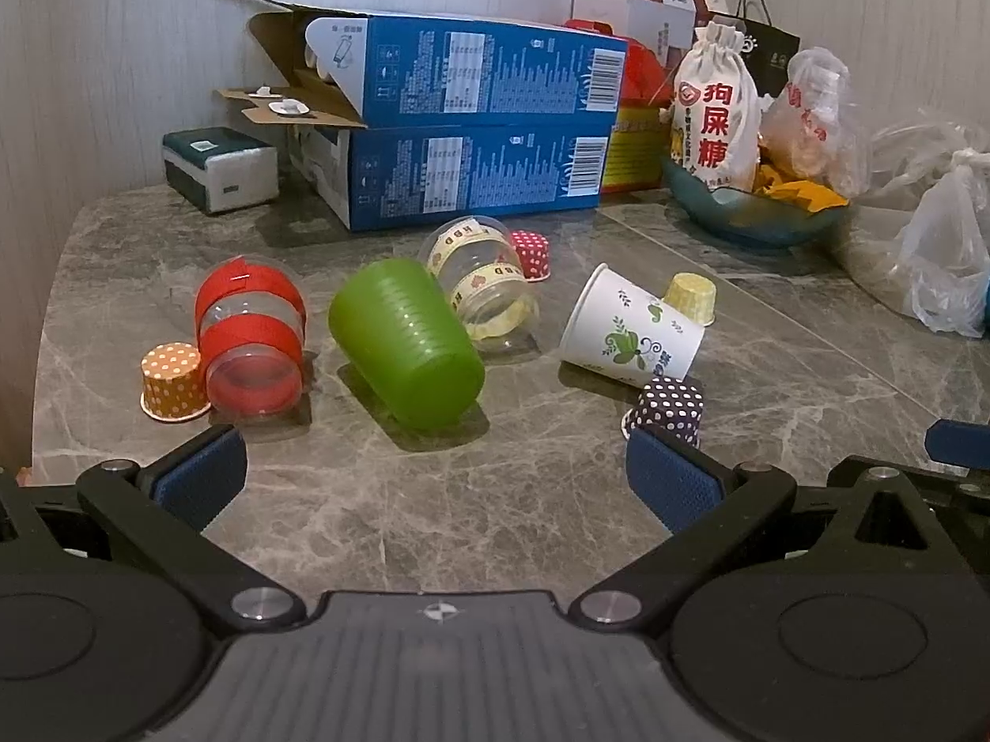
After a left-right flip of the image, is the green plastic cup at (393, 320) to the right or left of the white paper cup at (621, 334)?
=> right
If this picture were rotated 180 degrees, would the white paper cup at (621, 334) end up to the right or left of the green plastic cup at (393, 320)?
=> left
